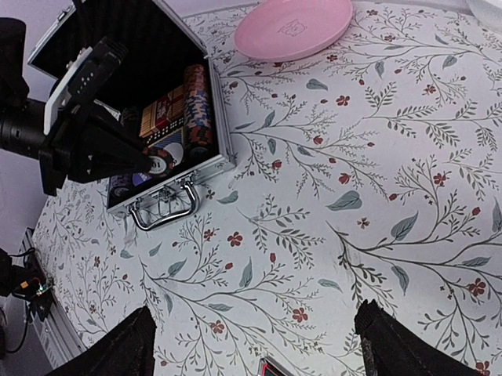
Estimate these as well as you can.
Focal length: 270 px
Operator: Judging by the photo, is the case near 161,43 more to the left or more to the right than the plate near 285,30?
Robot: left
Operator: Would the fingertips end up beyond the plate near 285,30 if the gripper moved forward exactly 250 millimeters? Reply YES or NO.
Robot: NO
